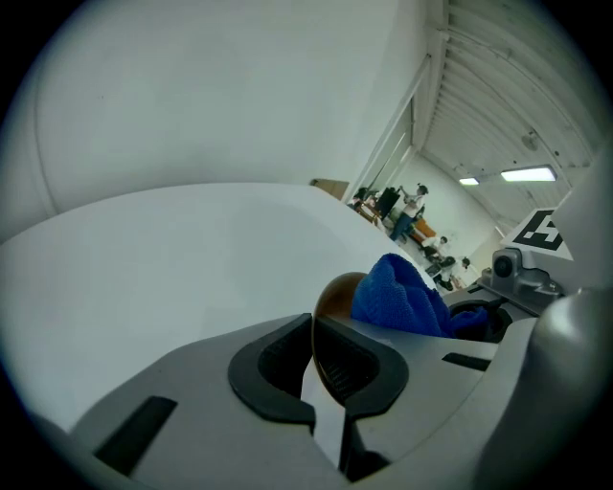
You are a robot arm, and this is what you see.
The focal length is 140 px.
Along the optical axis, what's the offset from point 350,263 to point 369,150? Roughly is fine. Spell it out.
Eighty-seven centimetres
What depth does the camera see point 379,222 at? Roughly is fine. Spell it out.
Three hundred twenty-five centimetres
Report the point-to-point distance between point 326,193 and point 379,222. Roughly is fine. Spell it out.
Three hundred eleven centimetres
